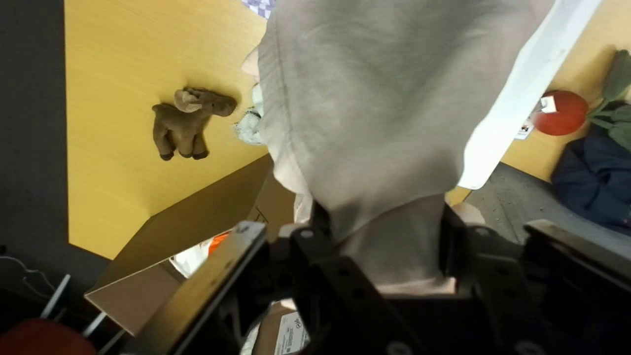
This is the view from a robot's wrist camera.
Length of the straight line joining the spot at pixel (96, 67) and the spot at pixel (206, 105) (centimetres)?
The direct distance between the spot at pixel (96, 67) and the spot at pixel (206, 105) works out to 26.8 centimetres.

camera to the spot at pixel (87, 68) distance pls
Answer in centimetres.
The spot at pixel (87, 68) sits 76.8 centimetres from the camera.

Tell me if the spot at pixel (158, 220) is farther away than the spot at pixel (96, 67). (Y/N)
Y

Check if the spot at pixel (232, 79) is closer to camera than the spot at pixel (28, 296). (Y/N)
Y

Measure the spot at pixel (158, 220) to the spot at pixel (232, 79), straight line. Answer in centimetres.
The direct distance between the spot at pixel (158, 220) and the spot at pixel (232, 79) works out to 42.5 centimetres.

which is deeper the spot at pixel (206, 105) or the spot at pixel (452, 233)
Of the spot at pixel (206, 105) and the spot at pixel (452, 233), the one farther from the camera is the spot at pixel (206, 105).

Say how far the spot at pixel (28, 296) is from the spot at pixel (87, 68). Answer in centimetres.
The Euclidean distance from the spot at pixel (28, 296) to the spot at pixel (87, 68) measures 306.4 centimetres.

